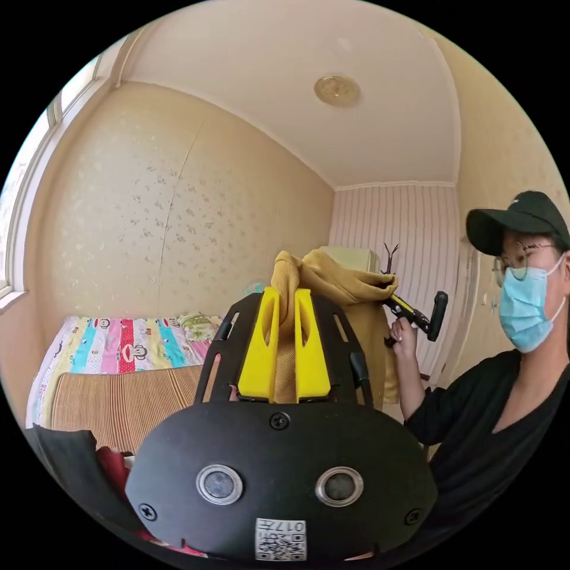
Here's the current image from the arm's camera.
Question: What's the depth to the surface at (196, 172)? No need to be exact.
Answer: 46 in

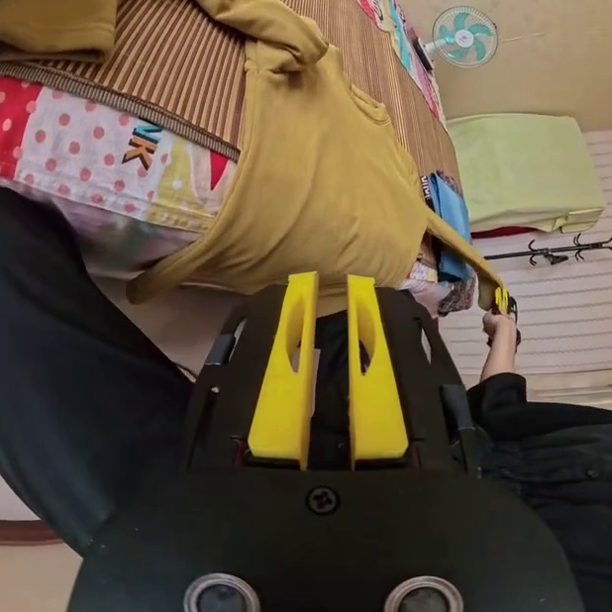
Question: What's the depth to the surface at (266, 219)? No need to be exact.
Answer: 11 in

